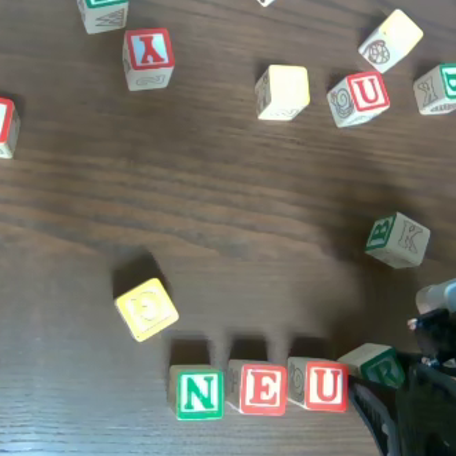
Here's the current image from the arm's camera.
(1) Looking from the camera, where would a wedge on the yellow cube located at (283, 84) stop it from drifting sideways into the block located at (145, 306), right or left?
Options: left | right
Solution: left
(2) Is it wrong to say that the block located at (145, 306) sits right of the yellow cube located at (283, 84) from the camera's point of view?
Options: yes | no
Solution: yes
(3) Measuring distance in pixels from the image's bottom edge, which of the block located at (145, 306) or the yellow cube located at (283, 84) is farther?
Options: the block | the yellow cube
Solution: the yellow cube
(4) Reading the image from its top edge downward, does the yellow cube located at (283, 84) come before the red-edged cube located at (255, 378)?
Options: yes | no
Solution: yes
